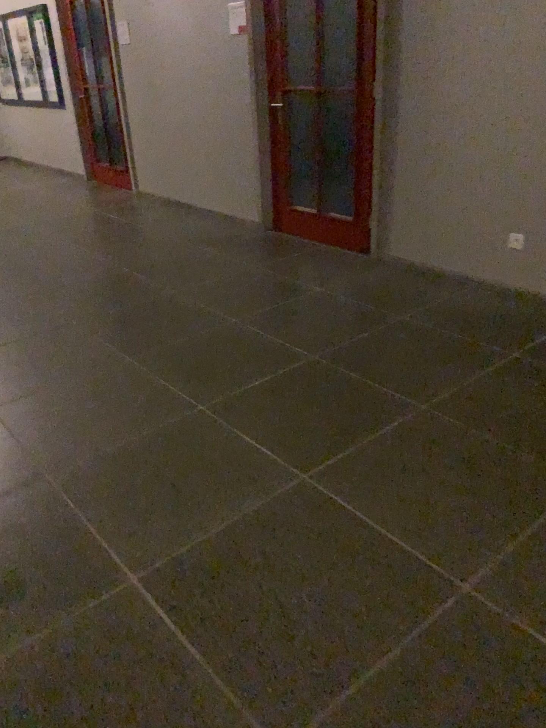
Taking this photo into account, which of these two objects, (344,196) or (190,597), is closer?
(190,597)

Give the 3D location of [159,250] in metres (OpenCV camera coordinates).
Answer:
(-0.89, -0.84, 4.79)

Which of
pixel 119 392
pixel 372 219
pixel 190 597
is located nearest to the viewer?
pixel 190 597

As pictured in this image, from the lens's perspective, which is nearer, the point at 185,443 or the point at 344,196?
the point at 185,443

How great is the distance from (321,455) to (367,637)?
81 cm

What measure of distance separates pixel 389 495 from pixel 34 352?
212 cm

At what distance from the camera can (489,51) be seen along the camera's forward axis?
3.24m

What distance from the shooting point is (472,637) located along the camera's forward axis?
1560 millimetres

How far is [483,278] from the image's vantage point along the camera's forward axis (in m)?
3.72

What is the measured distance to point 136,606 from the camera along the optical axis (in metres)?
1.71

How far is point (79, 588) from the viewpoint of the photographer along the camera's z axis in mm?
1774

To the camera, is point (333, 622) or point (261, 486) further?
point (261, 486)

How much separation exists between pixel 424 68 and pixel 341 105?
0.86m

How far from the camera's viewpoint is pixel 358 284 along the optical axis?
3.93 meters

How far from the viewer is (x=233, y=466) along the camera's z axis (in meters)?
2.26

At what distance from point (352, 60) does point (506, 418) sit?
9.01ft

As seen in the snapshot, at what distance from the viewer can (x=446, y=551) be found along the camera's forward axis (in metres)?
1.83

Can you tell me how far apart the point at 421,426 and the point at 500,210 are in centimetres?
171

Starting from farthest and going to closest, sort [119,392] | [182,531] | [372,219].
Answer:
[372,219] → [119,392] → [182,531]

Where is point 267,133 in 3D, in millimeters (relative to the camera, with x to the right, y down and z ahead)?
(-37, -1828, 4965)

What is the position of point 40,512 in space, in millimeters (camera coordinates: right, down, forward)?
(-803, 539, 2090)

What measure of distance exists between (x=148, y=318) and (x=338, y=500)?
76.8 inches

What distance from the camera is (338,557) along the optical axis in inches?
72.0
